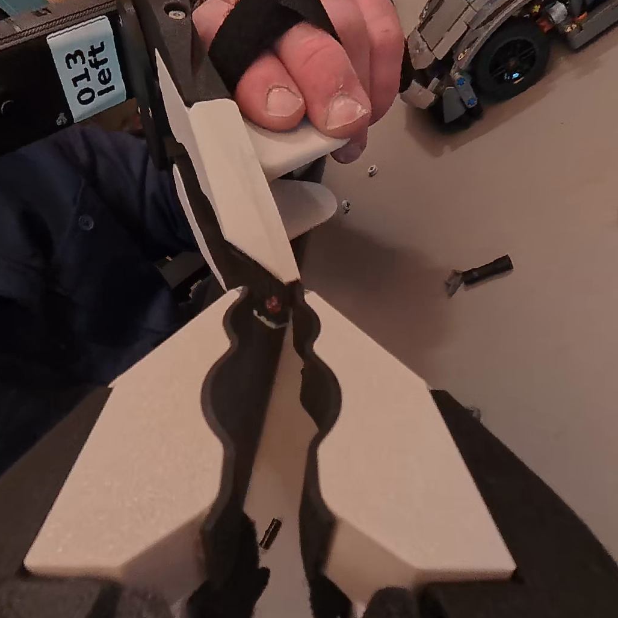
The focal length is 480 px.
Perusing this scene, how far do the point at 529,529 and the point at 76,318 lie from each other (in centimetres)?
35.8

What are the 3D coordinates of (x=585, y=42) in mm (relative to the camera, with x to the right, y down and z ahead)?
(165, -160, 321)

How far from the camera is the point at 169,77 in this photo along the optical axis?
0.169 metres

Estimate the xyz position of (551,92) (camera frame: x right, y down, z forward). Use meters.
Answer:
(0.146, -0.131, 0.320)

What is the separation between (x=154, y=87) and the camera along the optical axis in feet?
0.657

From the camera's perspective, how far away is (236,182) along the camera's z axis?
151 mm

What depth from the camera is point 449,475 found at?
0.253 feet

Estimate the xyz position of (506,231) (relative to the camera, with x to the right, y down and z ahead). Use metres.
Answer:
(0.105, -0.041, 0.278)

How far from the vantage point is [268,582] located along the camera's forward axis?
0.238m

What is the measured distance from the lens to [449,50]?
33.8 cm

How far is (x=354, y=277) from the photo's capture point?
1.112ft

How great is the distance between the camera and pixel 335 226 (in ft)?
1.282

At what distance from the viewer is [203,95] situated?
6.20 inches
